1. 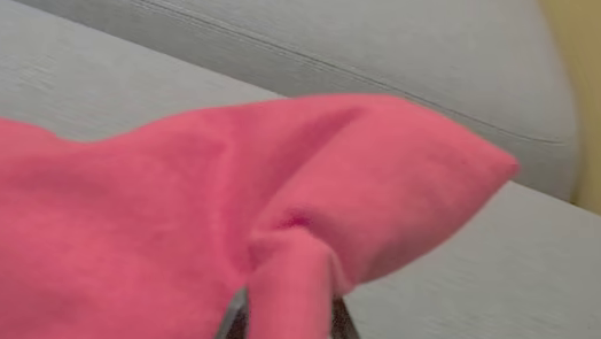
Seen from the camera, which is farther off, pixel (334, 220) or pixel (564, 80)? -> pixel (564, 80)
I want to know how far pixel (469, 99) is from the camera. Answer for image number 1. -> around 0.482 meters
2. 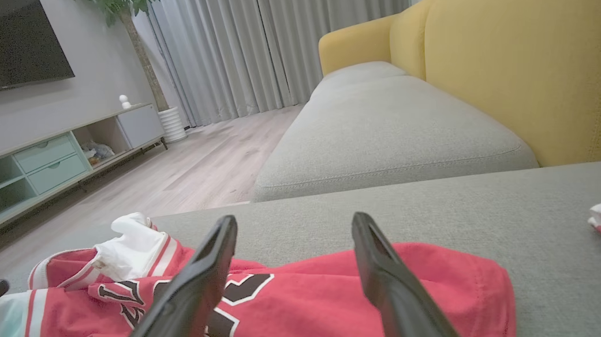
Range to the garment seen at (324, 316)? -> around 0.169 meters
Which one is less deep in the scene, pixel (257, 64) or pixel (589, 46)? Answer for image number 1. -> pixel (257, 64)
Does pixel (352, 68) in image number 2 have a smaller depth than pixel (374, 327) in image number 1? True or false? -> false
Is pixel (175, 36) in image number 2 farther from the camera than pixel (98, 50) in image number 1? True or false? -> true
